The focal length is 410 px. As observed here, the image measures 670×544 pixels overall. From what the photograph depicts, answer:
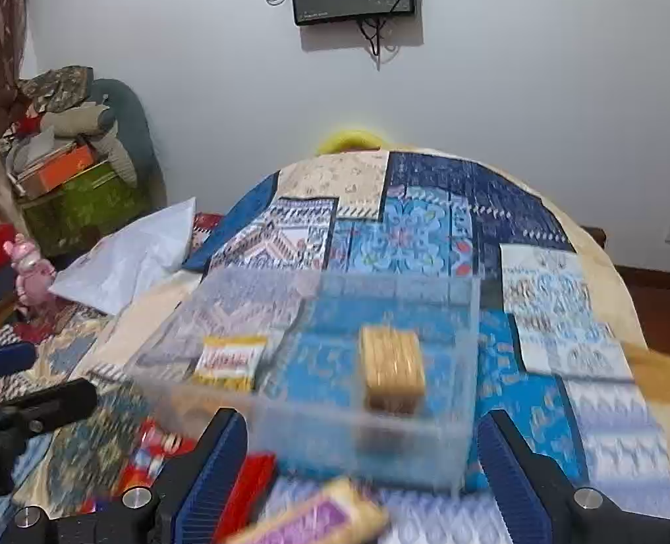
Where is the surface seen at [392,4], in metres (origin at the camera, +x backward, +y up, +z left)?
(-1.058, 0.834, -0.160)

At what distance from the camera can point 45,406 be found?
0.131 meters

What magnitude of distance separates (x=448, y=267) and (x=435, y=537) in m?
0.349

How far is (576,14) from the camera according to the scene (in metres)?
0.937

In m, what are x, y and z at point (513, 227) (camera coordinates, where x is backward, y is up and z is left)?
(-0.538, 0.068, -0.251)

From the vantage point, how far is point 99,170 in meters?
1.425

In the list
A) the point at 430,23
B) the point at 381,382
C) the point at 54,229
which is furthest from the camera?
the point at 54,229

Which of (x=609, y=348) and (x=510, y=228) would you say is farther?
(x=510, y=228)

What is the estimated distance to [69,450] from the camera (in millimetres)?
303

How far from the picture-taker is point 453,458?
0.213m

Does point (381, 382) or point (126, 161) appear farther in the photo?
point (126, 161)

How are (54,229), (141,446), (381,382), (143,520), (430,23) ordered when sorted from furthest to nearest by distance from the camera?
(54,229) > (430,23) > (141,446) > (381,382) > (143,520)

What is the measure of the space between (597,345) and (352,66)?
123.1 centimetres

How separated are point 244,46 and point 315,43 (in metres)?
0.274

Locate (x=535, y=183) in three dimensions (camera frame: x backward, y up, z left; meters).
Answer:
(-1.300, 0.331, -0.703)

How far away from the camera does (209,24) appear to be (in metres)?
1.297

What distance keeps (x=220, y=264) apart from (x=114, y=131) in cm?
130.1

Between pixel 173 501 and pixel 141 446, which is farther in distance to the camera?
pixel 141 446

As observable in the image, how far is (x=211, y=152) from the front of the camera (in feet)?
5.217

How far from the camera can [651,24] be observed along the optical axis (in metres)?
0.843

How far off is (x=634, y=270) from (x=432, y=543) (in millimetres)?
1589

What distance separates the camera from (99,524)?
0.060 metres

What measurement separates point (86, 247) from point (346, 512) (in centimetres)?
130.1
